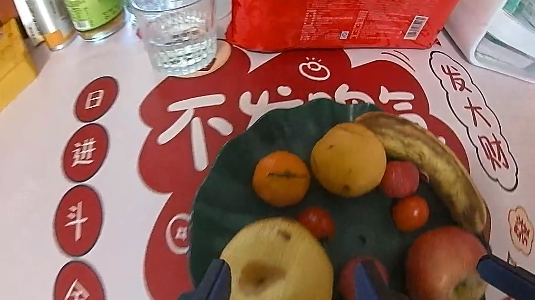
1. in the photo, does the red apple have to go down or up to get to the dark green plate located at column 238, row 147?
up
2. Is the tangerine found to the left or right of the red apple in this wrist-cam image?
left
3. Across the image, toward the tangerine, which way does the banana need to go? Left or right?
left
